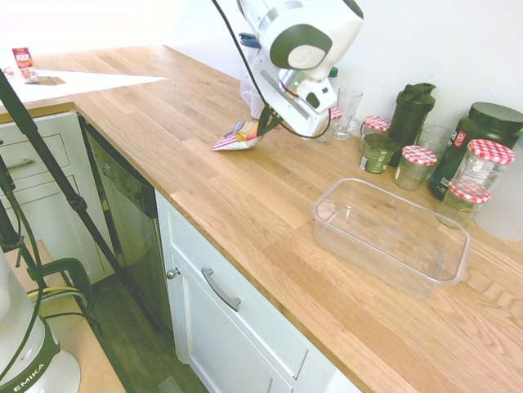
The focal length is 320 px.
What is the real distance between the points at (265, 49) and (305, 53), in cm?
6.5
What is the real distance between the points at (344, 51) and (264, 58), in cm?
16.8
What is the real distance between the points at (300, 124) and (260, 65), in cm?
14.8
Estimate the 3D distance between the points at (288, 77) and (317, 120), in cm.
10.1
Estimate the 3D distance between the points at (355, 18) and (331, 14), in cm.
4.4
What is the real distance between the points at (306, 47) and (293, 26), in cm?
3.6
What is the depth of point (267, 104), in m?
0.70
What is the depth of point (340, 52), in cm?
55.3
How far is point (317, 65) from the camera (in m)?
0.54
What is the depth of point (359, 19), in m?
0.51
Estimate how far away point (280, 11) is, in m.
0.48
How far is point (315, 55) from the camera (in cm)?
51.3
